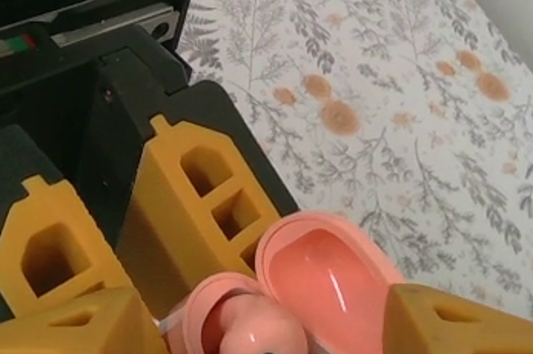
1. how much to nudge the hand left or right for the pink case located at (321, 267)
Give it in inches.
Laterally, the pink case located at (321, 267) lies away from the gripper tips by 0.4 in to the right.
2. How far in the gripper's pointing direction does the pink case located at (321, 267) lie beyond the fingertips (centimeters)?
Moving straight along its axis, the tool tip reaches the level of the pink case located at (321, 267) after 1.8 cm.
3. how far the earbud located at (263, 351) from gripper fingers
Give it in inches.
The earbud located at (263, 351) sits 0.5 in from the gripper's fingertips.
